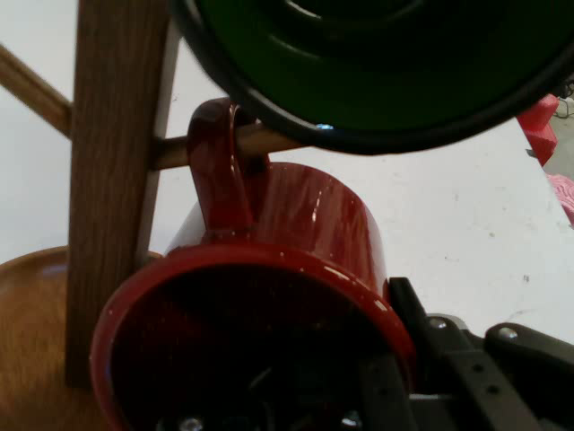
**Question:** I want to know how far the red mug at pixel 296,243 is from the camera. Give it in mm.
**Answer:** It's roughly 131 mm from the lens.

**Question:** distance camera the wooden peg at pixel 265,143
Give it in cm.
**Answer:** I'd say 14.7 cm.

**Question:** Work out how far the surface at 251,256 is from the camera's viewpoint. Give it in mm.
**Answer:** It's roughly 125 mm from the lens.

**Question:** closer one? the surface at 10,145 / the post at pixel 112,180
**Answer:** The post at pixel 112,180 is nearer the lens.

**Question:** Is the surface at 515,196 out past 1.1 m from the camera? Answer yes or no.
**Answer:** No.

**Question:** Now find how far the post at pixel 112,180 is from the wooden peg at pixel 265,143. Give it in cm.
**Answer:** Approximately 5.1 cm.

